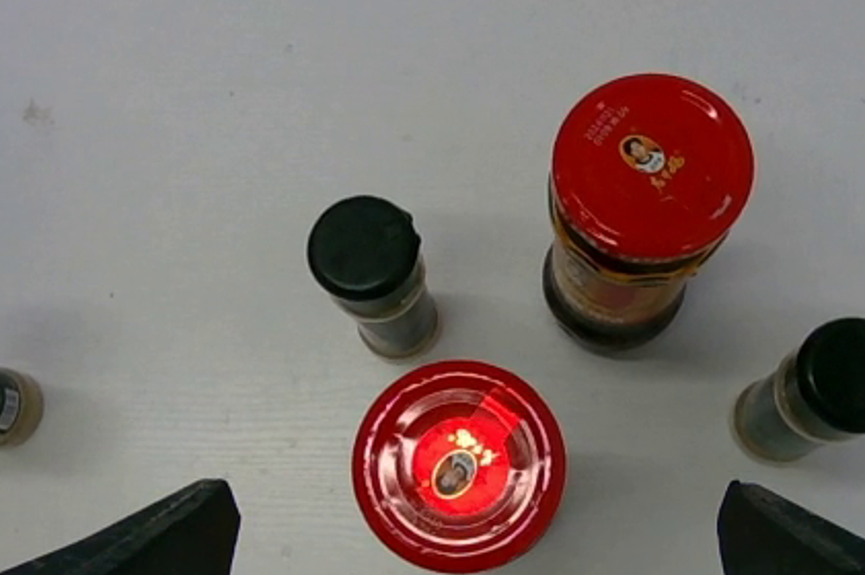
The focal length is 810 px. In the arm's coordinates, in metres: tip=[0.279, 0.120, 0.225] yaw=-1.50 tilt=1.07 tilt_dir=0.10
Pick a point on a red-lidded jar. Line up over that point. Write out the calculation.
Red-lidded jar: pixel (459, 467)
Spot straight below the gripper: (493, 521)
Error right in the image ≈ -0.010 m
Error up in the image ≈ 0.016 m
Image right, in the arm's axes = (cos(yaw), sin(yaw)) = (cos(-1.50), sin(-1.50)) = (0.071, -0.997)
Image up, in the arm's axes = (-sin(yaw), cos(yaw)) = (0.997, 0.071)
Move = error right · image right + error up · image up = -0.010 · (0.071, -0.997) + 0.016 · (0.997, 0.071) = (0.015, 0.011) m
Target = tip + move = (0.279, 0.120) + (0.015, 0.011) = (0.294, 0.131) m
Distance to move = √(0.015² + 0.011²) = 0.019 m
Already lined up (within 0.02 m)? 0.019 < 0.02, so yes
